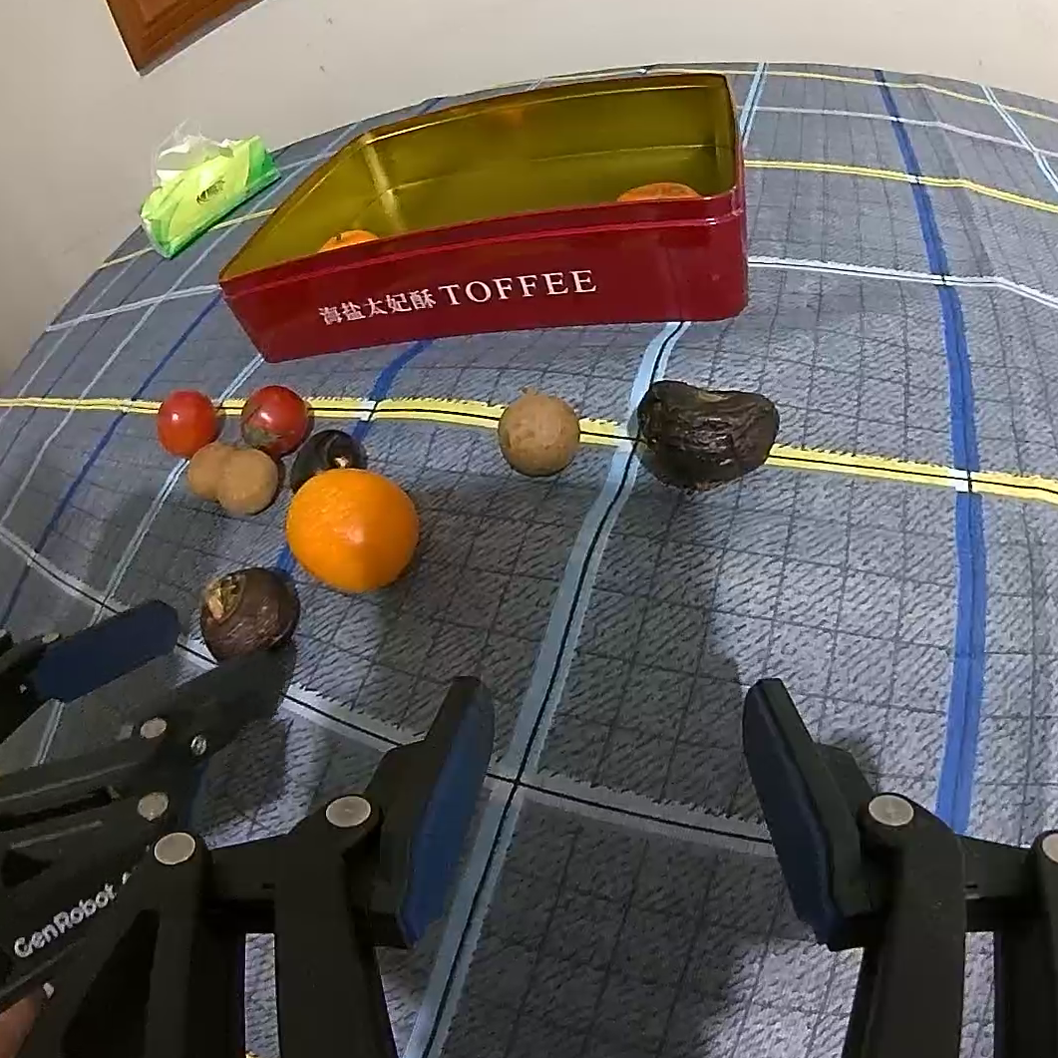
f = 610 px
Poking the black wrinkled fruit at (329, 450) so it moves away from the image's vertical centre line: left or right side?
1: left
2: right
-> 2
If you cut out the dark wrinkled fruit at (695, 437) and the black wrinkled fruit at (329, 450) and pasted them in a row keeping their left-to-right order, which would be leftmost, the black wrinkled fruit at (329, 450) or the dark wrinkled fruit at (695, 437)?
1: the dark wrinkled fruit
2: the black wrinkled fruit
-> 2
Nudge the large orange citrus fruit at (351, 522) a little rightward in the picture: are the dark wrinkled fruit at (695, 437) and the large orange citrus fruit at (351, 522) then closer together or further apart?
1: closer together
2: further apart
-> 1
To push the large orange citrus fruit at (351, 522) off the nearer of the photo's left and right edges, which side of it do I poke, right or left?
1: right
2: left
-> 1
